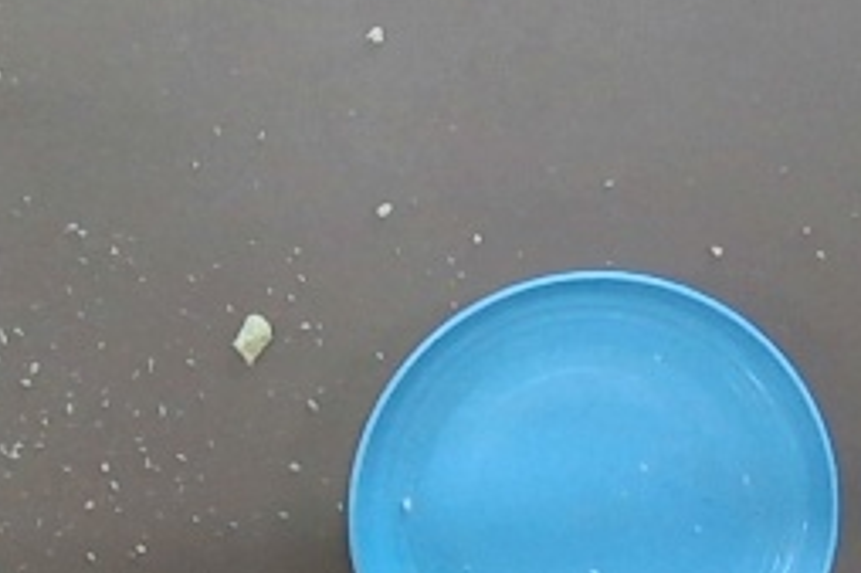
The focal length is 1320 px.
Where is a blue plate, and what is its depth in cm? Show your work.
Pixel: (594, 486)
Opposite edges: (350, 511), (835, 511)
Apparent size = 835 - 350 = 485 px
True size ≈ 19.6 cm
Depth = focal length × true size / apparent size = 1320 × 19.6 / 485 = 53.3 cm
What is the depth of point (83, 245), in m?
0.54
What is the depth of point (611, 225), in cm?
53.5
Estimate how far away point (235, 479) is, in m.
0.55
